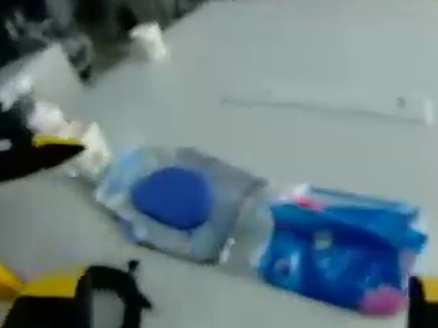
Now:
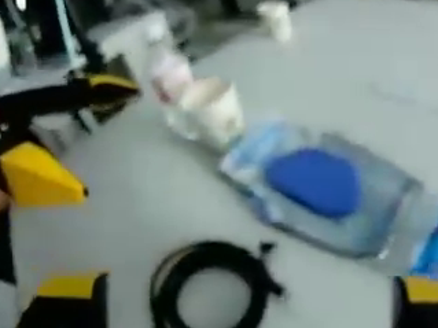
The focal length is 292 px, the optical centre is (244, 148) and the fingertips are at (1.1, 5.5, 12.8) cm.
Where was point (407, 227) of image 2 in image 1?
[250, 228]
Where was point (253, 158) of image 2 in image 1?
[121, 184]
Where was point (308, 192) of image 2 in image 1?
[164, 210]
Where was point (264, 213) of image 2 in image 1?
[132, 234]
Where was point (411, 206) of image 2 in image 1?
[254, 207]
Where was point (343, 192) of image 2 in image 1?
[194, 204]
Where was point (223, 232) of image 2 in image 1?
[100, 257]
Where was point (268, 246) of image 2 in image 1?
[134, 264]
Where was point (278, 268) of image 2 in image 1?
[145, 283]
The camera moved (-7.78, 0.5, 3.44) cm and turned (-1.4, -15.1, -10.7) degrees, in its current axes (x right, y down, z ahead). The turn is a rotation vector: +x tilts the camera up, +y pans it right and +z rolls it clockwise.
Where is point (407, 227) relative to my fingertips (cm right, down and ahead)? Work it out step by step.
In image 1: (250, 228)
Lens distortion: too large to triangulate
Depth by eye ≈ 20.3 cm
Right of the camera ≈ 13.1 cm
Down from the camera ≈ 6.3 cm
Offset = (right, down, depth) - fingertips = (13.1, 6.3, 20.3) - (1.1, 5.5, 12.8) = (12.0, 0.8, 7.5) cm
Between the fingers? no
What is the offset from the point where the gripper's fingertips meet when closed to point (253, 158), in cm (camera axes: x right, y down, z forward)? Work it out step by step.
In image 1: (121, 184)
Lens distortion: too large to triangulate
Depth by eye ≈ 34.3 cm
Right of the camera = (x - centre x) * depth / focal length = (253 - 244) * 34.3 / 292 = 1.1 cm
Down from the camera = (y - centre y) * depth / focal length = (158 - 148) * 34.3 / 292 = 1.2 cm
Offset = (right, down, depth) - fingertips = (1.1, 1.2, 34.3) - (1.1, 5.5, 12.8) = (0.0, -4.3, 21.5) cm
Between the fingers? no
